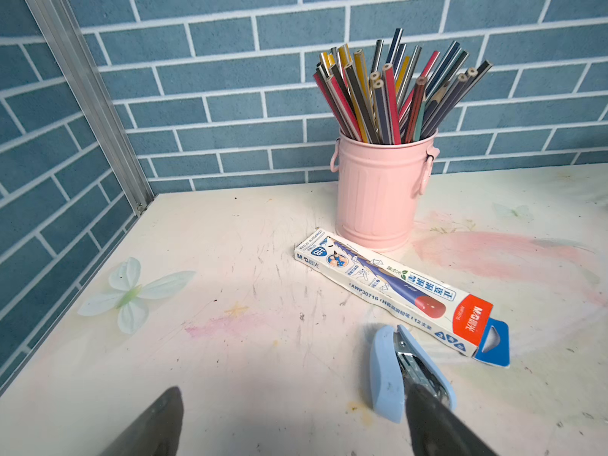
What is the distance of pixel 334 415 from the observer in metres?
0.175

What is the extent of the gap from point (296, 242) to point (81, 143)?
348 mm

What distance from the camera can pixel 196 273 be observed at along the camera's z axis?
0.289 m

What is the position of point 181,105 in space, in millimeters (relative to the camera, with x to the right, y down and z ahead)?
(-191, -175, 399)

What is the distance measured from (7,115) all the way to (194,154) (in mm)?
215

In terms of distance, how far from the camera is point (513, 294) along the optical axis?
25.1 centimetres

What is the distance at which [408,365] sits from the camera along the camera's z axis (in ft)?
0.594

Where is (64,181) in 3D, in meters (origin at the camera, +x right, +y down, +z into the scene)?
(-0.333, -0.061, 0.346)

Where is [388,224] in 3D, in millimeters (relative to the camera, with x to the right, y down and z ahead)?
(90, -3, 281)

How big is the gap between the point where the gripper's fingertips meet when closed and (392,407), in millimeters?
102

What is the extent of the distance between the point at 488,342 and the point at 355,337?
0.107 metres

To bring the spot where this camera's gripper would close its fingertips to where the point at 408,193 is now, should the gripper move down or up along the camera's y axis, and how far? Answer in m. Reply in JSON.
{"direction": "up", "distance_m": 0.087}

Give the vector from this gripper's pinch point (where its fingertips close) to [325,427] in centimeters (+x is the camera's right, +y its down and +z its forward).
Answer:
(1.8, 7.2, 7.7)

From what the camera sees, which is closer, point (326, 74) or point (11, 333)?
point (326, 74)

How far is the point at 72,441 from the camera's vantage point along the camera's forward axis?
0.541 feet

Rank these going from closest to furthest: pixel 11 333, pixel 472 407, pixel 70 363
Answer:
pixel 472 407 < pixel 70 363 < pixel 11 333

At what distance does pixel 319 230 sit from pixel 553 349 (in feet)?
0.762

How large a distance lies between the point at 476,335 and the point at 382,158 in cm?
15.6

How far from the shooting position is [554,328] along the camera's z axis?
22.2 cm

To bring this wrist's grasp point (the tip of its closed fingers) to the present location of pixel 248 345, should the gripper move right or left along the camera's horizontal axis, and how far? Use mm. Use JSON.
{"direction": "left", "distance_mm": 45}

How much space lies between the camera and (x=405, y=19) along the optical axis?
0.339 m

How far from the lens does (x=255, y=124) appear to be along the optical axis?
1.354ft

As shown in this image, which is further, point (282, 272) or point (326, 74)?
point (282, 272)

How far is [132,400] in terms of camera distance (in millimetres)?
184

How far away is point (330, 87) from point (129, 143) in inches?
14.96

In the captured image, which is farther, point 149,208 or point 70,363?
point 149,208

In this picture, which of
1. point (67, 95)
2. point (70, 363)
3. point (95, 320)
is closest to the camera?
point (70, 363)
